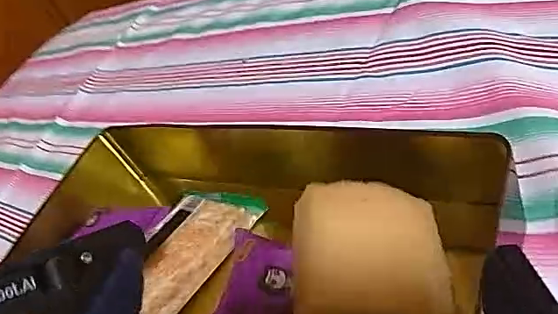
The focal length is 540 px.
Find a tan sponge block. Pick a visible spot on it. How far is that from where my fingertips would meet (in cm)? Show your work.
Where the fingertips would meet: pixel (313, 254), depth ~ 12.9 cm
Tan sponge block: pixel (368, 252), depth ~ 19.9 cm
Ahead = object depth - fingertip depth = 19.9 - 12.9 = 7.0 cm
Right of the fingertips ~ 2.1 cm
Down from the fingertips ~ 1.9 cm
Distance = sqrt(ahead**2 + right**2 + down**2) = sqrt(7.0**2 + 2.1**2 + 1.9**2) = 7.6 cm
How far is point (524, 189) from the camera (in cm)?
24.3
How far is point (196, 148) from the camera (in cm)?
32.5
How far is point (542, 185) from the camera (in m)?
0.24
